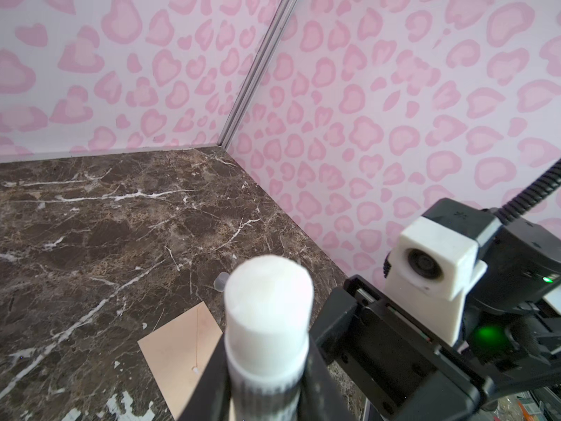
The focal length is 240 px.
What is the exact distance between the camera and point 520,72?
527 mm

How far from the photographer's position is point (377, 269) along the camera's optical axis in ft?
2.460

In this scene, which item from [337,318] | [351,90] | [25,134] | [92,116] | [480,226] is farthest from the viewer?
[351,90]

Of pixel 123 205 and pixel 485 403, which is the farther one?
pixel 123 205

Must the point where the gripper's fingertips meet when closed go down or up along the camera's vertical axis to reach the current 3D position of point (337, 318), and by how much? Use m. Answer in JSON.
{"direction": "down", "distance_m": 0.022}

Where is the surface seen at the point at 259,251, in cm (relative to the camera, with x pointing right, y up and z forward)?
(-5.2, -9.2, 57.0)

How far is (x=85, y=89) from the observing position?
16.45 inches

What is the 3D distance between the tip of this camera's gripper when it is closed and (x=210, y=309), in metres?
0.344

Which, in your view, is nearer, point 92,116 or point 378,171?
point 92,116

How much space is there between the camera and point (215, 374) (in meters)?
0.070

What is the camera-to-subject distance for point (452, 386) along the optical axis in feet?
0.456

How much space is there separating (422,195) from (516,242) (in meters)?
0.526

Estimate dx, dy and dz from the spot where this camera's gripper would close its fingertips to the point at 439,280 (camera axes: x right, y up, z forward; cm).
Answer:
(9.1, 1.6, 3.7)

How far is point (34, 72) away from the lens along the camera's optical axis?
0.347 meters

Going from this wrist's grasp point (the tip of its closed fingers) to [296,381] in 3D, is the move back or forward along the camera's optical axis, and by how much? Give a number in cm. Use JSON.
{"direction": "back", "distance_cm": 2.5}

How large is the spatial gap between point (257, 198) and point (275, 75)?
14.26 inches

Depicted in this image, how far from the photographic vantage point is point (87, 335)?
0.925ft

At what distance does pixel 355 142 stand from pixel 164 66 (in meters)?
0.519

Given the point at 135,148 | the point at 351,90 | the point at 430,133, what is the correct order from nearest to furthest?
the point at 135,148
the point at 430,133
the point at 351,90

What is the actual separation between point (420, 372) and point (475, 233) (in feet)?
0.302

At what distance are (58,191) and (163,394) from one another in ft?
1.158

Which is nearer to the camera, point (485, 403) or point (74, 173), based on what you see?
point (485, 403)

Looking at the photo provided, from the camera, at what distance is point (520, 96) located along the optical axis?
1.757ft

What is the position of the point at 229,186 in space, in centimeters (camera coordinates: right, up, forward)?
(-15.2, 6.5, 67.7)

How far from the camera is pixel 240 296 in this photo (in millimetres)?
60

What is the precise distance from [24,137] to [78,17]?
0.715 feet

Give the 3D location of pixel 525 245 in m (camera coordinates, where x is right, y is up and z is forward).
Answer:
(0.166, -0.022, 0.173)
